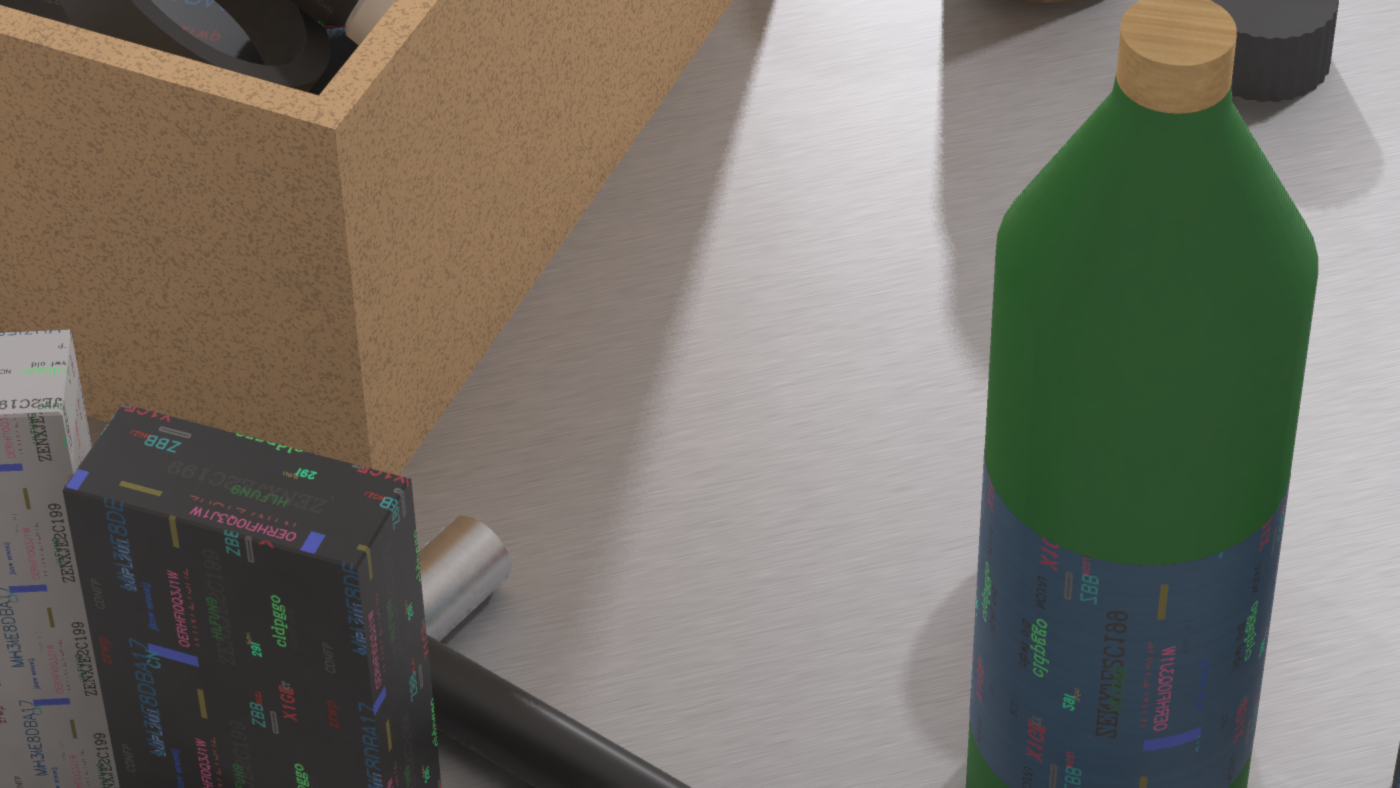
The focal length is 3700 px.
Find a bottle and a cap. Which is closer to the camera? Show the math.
Bottle: pixel (1139, 432), depth ≈ 99.9 cm
Cap: pixel (1281, 46), depth ≈ 140.0 cm
Comparison: 99.9 < 140.0
Closer to the camera: bottle
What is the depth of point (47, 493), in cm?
108.7
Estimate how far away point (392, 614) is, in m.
1.048
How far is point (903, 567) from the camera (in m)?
1.247
